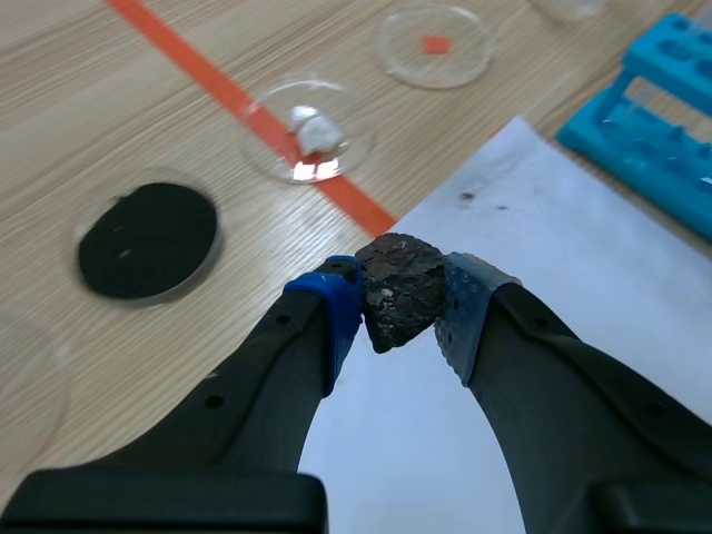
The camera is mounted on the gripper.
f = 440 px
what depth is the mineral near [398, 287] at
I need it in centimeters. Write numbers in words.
Thirteen centimetres.
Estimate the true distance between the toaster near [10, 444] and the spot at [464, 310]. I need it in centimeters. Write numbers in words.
No toaster in view.
